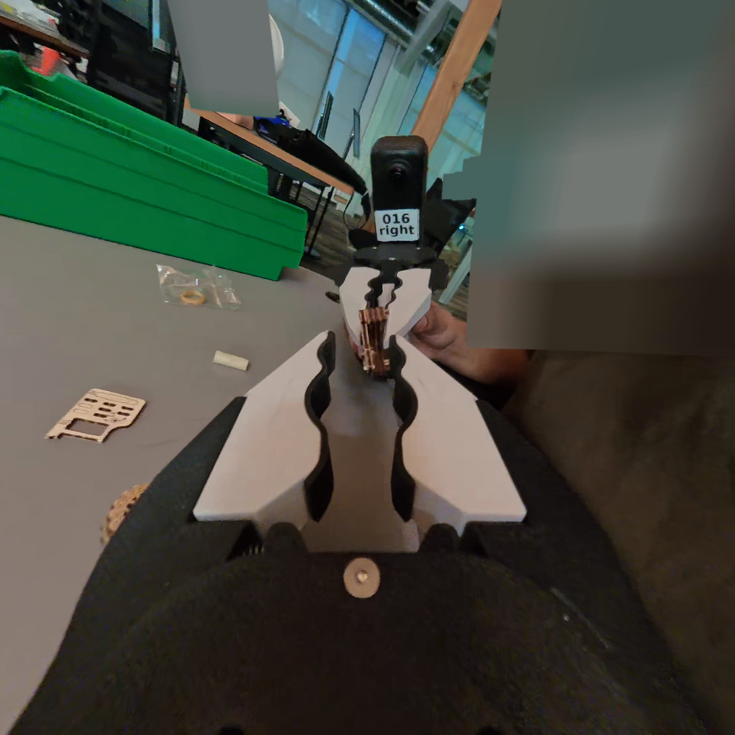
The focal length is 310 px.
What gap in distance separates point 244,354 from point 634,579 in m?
0.291

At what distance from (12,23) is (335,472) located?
2896 mm

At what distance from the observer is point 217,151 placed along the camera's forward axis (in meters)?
0.455

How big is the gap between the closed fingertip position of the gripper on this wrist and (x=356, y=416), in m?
0.136

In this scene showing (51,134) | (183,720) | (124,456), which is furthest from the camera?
(51,134)

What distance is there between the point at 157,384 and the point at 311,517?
0.607 feet

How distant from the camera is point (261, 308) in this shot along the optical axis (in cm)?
35.0

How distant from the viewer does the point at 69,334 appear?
0.208m

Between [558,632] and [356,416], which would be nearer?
[558,632]

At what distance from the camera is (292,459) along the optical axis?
7.5 cm

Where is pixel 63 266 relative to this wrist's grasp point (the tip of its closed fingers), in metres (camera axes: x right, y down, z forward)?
(-0.254, -0.070, 0.105)

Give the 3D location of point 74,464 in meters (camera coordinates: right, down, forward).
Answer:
(-0.143, 0.047, 0.151)

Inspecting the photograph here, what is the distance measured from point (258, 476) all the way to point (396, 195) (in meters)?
0.257

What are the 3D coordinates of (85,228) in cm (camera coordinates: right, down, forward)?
(-27.6, -13.6, 30.2)

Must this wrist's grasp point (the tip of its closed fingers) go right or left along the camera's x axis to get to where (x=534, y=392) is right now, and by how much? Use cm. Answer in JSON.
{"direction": "right", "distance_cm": 14.5}

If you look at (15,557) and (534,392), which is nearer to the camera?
(15,557)

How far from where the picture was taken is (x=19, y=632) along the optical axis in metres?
0.105

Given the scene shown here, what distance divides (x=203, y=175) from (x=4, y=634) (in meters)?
0.348

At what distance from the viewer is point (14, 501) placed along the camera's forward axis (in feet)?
0.427

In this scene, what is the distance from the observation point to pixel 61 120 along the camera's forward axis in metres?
0.245

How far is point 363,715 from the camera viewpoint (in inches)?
1.48

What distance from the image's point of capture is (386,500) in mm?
217

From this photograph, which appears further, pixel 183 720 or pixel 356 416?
pixel 356 416

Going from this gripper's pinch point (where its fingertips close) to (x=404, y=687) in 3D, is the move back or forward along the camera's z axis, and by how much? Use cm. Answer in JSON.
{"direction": "back", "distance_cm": 11.3}

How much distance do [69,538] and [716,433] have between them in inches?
11.83

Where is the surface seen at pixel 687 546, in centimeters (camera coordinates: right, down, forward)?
(14.5, 8.1, 13.9)

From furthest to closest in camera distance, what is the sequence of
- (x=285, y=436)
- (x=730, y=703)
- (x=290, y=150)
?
(x=290, y=150)
(x=730, y=703)
(x=285, y=436)
